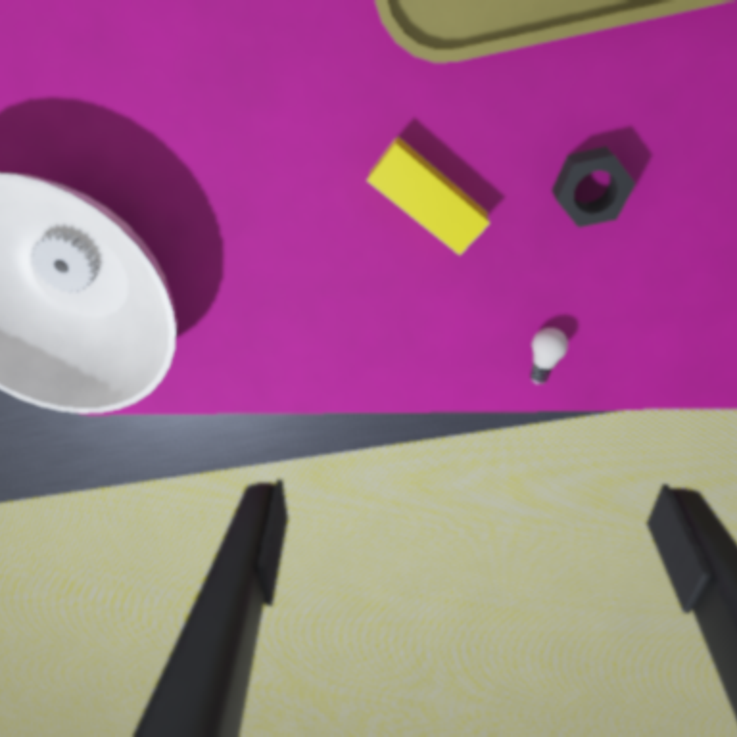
* **sideways offset of the gear from fingertips:** 23.2 cm left
* **the bowl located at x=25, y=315 distance (gripper tips):** 42.3 cm
* **end effector lateral offset to the bulb:** 9.0 cm right
* **the nut L/R of the gripper:** right
* **the block fingertip range:** 26.9 cm
* **the nut distance to camera:** 35.8 cm
